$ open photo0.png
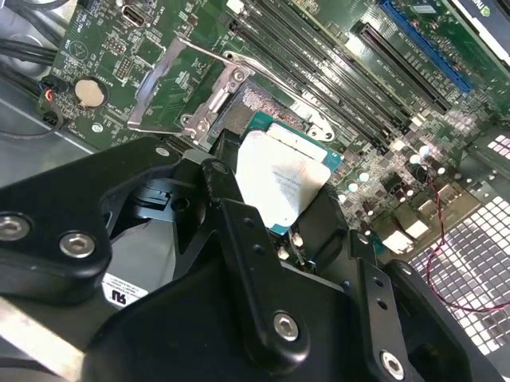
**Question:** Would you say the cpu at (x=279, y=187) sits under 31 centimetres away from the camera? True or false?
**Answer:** True.

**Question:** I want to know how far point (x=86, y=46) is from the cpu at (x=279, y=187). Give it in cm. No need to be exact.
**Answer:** 17

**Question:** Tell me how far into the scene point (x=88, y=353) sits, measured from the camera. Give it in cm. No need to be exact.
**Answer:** 5

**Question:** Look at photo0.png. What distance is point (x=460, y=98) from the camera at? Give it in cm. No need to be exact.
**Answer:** 23

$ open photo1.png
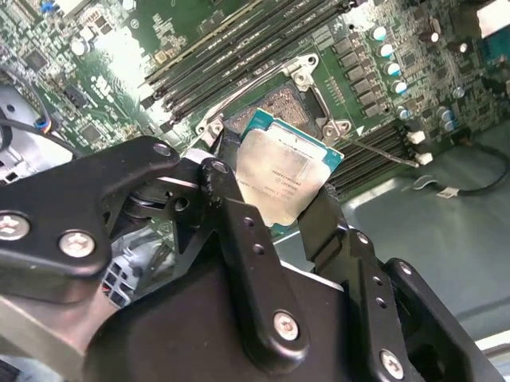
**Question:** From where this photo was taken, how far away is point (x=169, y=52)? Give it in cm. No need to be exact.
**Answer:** 22

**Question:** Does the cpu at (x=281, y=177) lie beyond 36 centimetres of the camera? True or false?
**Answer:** False.

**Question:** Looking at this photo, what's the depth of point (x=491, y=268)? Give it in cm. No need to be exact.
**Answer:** 17

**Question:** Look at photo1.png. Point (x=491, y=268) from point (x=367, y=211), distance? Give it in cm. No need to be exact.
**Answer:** 10

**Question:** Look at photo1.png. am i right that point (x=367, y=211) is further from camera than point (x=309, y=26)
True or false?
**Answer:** True.

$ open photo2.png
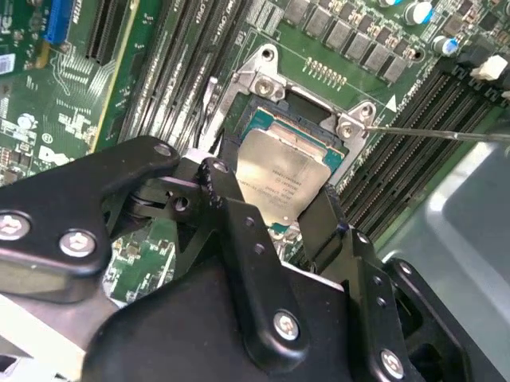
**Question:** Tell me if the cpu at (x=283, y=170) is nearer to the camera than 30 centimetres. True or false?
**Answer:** True.

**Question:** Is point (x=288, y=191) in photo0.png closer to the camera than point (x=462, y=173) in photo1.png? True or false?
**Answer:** True.

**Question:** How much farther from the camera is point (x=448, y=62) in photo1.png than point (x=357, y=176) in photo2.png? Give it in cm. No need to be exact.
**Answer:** 5

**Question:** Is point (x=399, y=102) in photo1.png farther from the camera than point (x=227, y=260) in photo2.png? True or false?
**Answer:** True.

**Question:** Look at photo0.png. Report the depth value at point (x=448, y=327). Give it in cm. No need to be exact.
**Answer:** 9

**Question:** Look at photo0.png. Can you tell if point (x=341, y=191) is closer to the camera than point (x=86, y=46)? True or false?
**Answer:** False.

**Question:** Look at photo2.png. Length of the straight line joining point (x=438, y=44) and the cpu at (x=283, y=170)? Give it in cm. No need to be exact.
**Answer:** 9

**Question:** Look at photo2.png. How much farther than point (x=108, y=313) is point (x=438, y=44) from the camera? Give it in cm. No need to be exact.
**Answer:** 8

